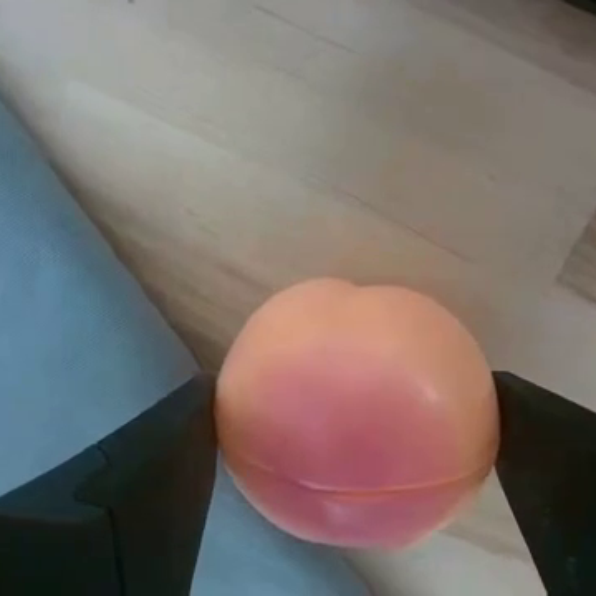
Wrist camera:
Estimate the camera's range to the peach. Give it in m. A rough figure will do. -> 0.09 m
